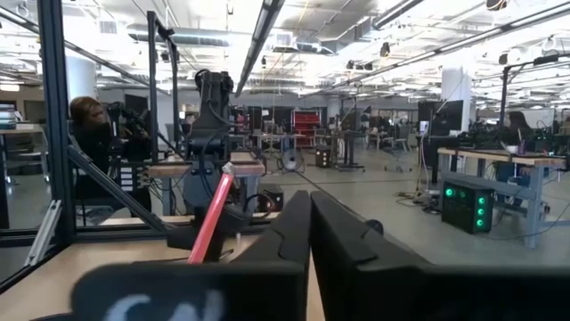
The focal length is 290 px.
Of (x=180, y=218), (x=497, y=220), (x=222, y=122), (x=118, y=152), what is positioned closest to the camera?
(x=222, y=122)

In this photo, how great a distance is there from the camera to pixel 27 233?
71.0cm

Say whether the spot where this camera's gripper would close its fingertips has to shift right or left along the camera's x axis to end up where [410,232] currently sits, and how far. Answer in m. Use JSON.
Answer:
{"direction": "right", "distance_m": 1.208}

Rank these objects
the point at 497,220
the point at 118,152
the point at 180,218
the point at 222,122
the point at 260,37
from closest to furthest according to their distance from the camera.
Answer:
the point at 222,122 < the point at 180,218 < the point at 118,152 < the point at 497,220 < the point at 260,37

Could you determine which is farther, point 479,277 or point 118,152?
point 118,152

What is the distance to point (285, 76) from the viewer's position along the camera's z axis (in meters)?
5.09

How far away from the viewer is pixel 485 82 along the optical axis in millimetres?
4129

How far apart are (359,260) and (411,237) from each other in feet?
9.51

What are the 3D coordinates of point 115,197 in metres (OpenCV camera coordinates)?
(-0.436, 0.103, 0.740)

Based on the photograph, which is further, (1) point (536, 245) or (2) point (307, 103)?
(2) point (307, 103)

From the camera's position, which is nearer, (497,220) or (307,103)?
(497,220)

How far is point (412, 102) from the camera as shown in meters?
5.25

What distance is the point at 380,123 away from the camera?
5.08 metres

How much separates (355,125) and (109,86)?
416.3 cm

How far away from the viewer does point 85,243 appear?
2.361ft

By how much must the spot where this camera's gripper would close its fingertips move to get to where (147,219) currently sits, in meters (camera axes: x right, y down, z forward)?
(-0.376, 0.148, 0.660)

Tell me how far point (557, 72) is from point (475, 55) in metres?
1.07

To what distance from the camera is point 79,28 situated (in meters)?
3.97

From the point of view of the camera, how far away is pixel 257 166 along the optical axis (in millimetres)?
2130

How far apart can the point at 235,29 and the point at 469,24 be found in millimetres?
3572

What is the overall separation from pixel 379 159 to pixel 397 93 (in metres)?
1.24

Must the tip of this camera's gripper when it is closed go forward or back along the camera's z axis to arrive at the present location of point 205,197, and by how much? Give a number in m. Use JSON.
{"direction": "forward", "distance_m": 0.377}

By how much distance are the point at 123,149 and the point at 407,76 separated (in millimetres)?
4691

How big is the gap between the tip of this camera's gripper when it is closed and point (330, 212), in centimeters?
2.5

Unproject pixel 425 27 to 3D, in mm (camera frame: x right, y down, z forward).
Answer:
(2177, -2006, 4396)

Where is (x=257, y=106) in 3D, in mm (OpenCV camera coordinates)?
(-458, -904, 5103)

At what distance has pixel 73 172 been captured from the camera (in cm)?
70.7
